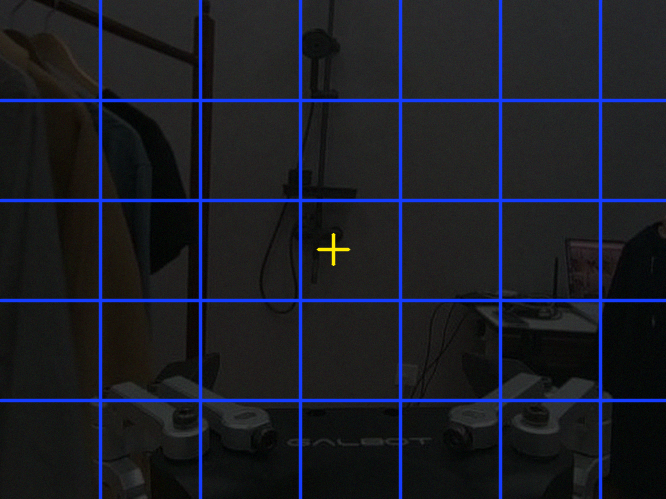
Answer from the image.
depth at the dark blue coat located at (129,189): 0.7 m.
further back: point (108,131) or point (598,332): Point (598,332).
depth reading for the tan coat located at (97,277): 0.6 m.
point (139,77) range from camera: 1.8 m.
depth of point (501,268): 2.0 m.
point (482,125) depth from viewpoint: 1.9 m.
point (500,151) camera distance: 1.9 m.
